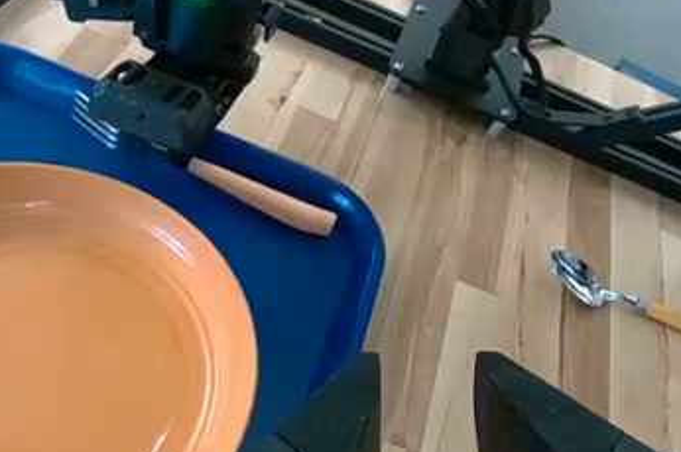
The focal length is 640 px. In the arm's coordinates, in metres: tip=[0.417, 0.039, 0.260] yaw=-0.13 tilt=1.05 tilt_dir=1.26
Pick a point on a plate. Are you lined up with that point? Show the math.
Plate: pixel (2, 352)
Spot straight below the gripper: below the image
Gap right in the image ≈ -0.149 m
Gap up in the image ≈ 0.130 m
Image right, in the arm's axes = (cos(yaw), sin(yaw)) = (cos(-0.13), sin(-0.13)) = (0.992, -0.130)
Image up, in the arm's axes = (-sin(yaw), cos(yaw)) = (0.130, 0.992)
Move = gap right × image right + gap up × image up = -0.149 × (0.992, -0.130) + 0.130 × (0.130, 0.992) = (-0.131, 0.148) m
Target = tip + move = (0.417, 0.039) + (-0.131, 0.148) = (0.286, 0.187) m
Distance to move = √((-0.131)² + 0.148²) = 0.198 m
Lined up (within 0.02 m)? 0.198 ≥ 0.02, so no
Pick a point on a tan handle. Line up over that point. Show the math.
Tan handle: pixel (304, 217)
Spot straight below the gripper: below the image
Gap right in the image ≈ 0.008 m
Gap up in the image ≈ 0.267 m
Image right, in the arm's axes = (cos(yaw), sin(yaw)) = (cos(-0.13), sin(-0.13)) = (0.992, -0.130)
Image up, in the arm's axes = (-sin(yaw), cos(yaw)) = (0.130, 0.992)
Move = gap right × image right + gap up × image up = 0.008 × (0.992, -0.130) + 0.267 × (0.130, 0.992) = (0.043, 0.264) m
Target = tip + move = (0.417, 0.039) + (0.043, 0.264) = (0.460, 0.303) m
Distance to move = √(0.043² + 0.264²) = 0.267 m
Lined up already (within 0.02 m)? 0.267 ≥ 0.02, so no
